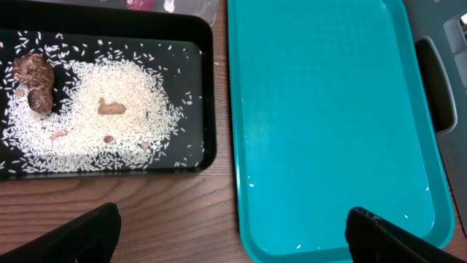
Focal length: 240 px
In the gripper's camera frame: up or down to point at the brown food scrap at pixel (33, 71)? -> Up.
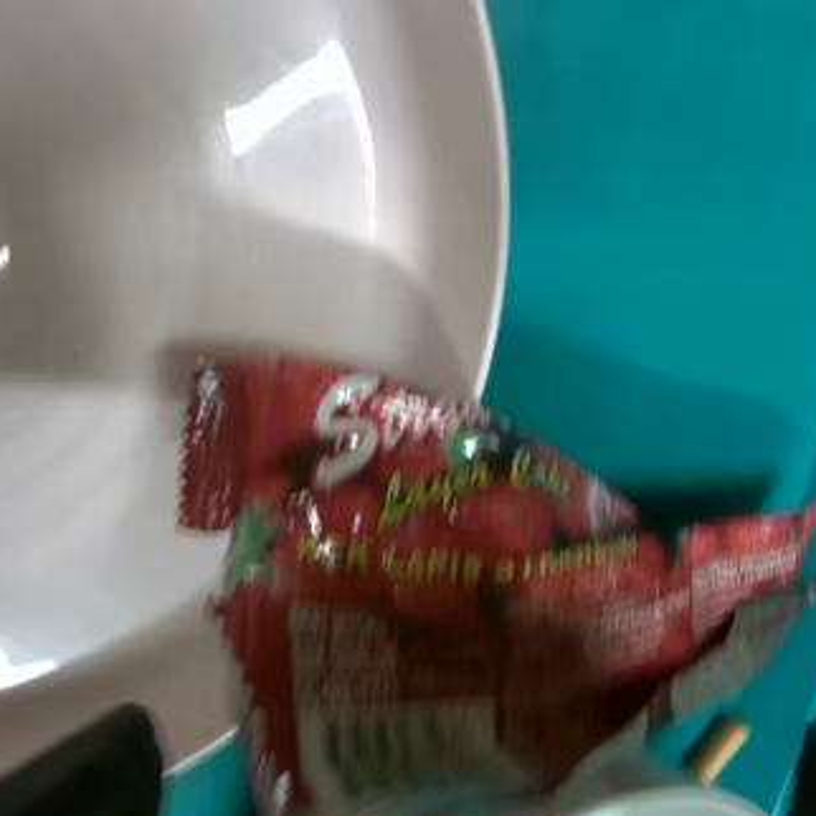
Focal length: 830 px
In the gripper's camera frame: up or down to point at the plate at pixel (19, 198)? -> Up.
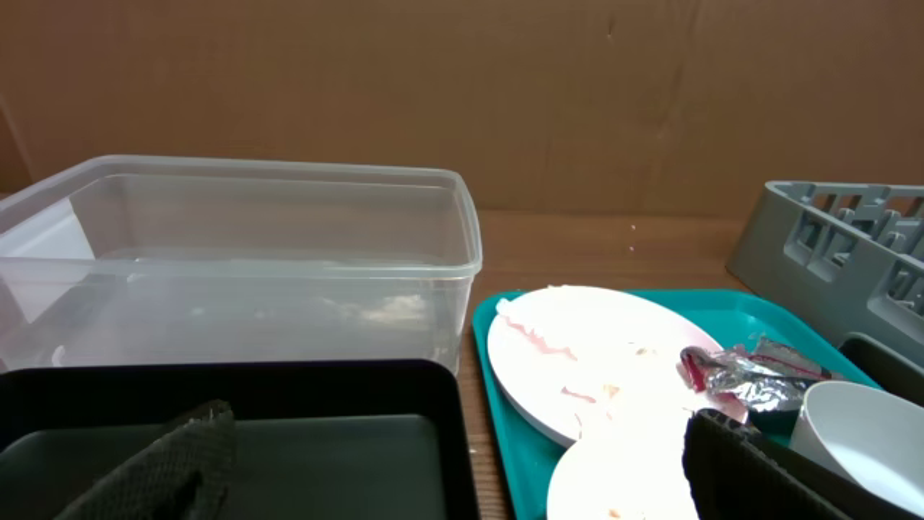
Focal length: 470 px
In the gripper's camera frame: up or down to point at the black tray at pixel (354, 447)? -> Down.
